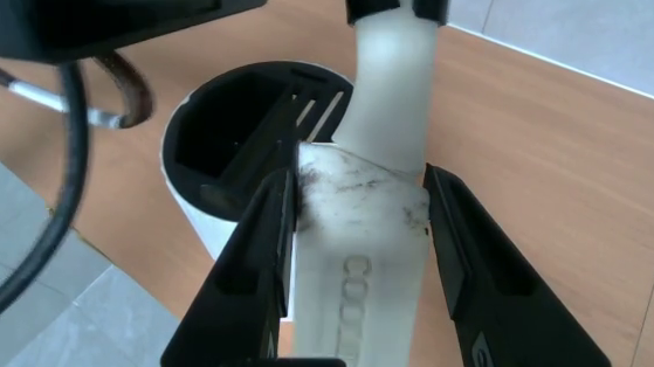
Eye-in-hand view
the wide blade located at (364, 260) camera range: 4.7 inches
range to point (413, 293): 4.9 inches
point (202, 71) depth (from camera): 22.7 inches
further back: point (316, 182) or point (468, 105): point (468, 105)
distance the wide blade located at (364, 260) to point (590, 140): 18.7 inches
